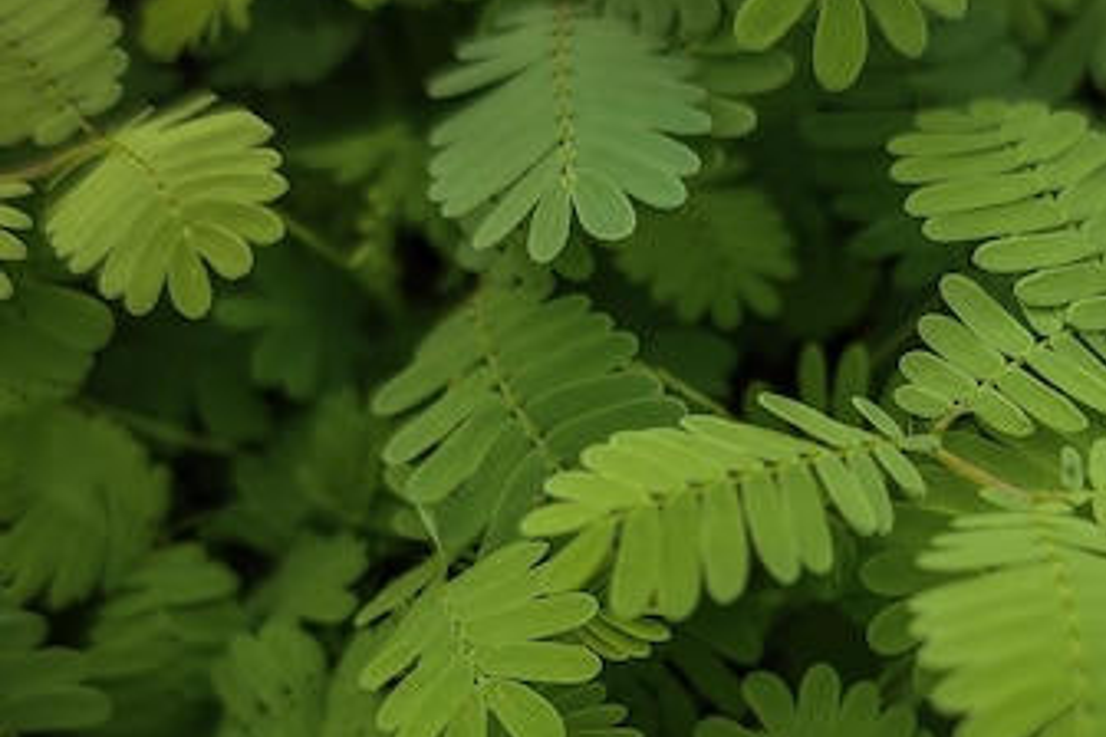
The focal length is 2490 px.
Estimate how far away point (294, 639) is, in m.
0.35
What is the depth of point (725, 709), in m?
0.32
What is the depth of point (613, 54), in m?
0.33
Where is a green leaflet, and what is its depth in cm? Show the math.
Position in the image: (719, 505)
Edge pixels: (525, 531), (913, 465)
Size in pixels = √((913 - 525)² + (531 - 465)²) = 394 px
Real size ≈ 4.3 cm
Depth = focal length · real size / size in pixels = 2490 · 4.3 / 394 = 27.2 cm
